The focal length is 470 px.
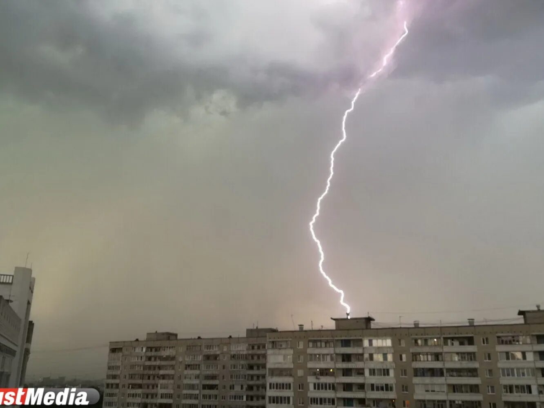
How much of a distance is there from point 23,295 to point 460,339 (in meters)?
57.9

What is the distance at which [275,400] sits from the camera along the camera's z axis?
66509 mm

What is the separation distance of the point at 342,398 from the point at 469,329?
1880 centimetres

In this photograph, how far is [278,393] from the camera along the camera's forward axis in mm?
66513

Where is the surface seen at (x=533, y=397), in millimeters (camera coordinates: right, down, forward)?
(30101, 22243, 54005)

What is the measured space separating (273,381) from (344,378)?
35.1 ft

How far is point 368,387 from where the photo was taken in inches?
2428

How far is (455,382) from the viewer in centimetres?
5793

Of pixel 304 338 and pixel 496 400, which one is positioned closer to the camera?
pixel 496 400

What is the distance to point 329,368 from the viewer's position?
65.0 m

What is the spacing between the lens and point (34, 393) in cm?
2092

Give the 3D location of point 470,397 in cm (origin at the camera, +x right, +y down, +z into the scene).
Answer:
(2389, 2338, 5657)

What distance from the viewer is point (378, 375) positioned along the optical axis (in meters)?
61.7

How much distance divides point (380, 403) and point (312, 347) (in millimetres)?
11721

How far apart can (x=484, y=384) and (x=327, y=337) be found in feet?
67.2

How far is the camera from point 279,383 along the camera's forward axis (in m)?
67.0

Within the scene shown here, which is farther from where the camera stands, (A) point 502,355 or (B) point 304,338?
(B) point 304,338

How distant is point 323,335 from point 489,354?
2136cm

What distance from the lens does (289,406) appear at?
65279 mm

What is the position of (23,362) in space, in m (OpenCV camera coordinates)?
(-35.89, 22.79, 67.00)
